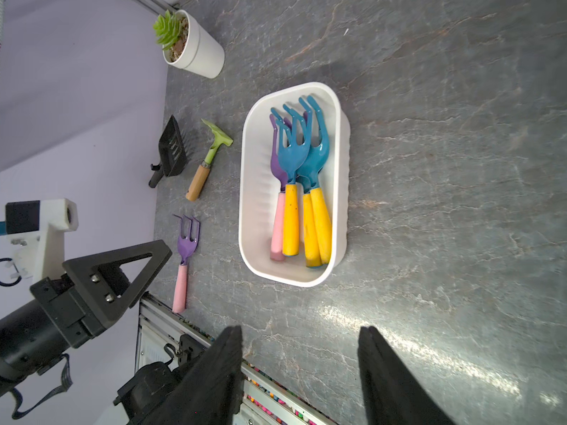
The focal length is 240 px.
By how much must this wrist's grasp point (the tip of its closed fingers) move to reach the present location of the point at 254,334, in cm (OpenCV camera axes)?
(-5.6, 15.5, 34.0)

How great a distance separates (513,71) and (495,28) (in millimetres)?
50

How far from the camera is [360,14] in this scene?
32.8 cm

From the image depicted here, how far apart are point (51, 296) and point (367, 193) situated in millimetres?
341

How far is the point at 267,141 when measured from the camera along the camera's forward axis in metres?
0.391

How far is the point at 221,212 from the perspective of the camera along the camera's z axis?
49.5 cm

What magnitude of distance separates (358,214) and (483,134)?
160 millimetres

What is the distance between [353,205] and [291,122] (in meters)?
0.153

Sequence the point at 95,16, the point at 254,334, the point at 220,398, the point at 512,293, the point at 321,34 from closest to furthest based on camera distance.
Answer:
the point at 220,398, the point at 512,293, the point at 321,34, the point at 254,334, the point at 95,16

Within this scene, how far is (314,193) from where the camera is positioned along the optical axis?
0.336m

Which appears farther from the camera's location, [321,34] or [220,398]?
[321,34]

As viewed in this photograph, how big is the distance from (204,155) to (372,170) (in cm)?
37.1

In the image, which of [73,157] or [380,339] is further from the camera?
[73,157]

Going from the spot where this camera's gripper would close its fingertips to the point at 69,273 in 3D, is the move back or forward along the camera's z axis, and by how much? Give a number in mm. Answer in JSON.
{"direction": "forward", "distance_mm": 118}

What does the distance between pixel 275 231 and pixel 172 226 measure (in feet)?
1.135

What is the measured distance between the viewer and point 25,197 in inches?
19.57

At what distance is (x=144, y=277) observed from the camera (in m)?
0.248

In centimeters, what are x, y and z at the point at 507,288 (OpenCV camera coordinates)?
(22.9, 7.2, 23.2)

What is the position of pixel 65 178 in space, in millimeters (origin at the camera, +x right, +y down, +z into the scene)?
(-464, -68, 534)

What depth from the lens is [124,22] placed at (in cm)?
57.2

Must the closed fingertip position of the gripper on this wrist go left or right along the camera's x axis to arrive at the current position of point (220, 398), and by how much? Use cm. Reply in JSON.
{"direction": "left", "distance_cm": 2.7}

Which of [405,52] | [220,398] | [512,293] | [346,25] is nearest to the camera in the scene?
[220,398]

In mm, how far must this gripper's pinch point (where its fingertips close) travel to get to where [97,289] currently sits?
213

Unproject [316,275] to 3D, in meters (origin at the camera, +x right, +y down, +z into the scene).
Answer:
(0.044, 0.077, 0.314)

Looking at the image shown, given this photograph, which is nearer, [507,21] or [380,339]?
[380,339]

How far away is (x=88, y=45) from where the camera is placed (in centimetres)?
53.4

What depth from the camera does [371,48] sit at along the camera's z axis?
1.041ft
